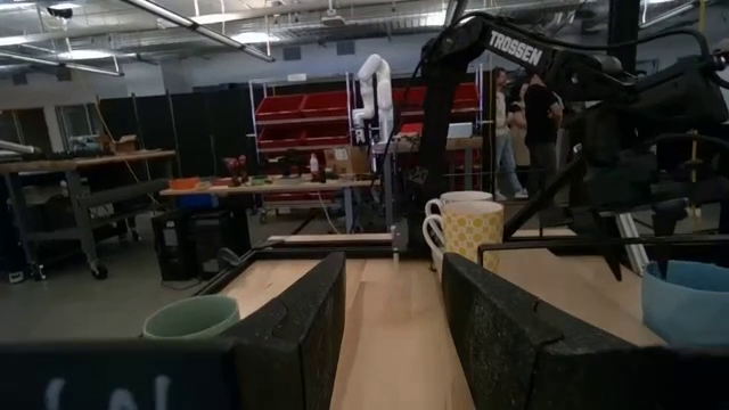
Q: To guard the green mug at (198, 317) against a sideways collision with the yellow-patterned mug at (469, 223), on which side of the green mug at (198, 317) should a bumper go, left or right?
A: right
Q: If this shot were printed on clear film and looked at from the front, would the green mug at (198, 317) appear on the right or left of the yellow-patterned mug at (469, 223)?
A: left
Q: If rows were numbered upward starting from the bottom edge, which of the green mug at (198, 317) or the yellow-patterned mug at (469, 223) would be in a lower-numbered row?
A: the green mug
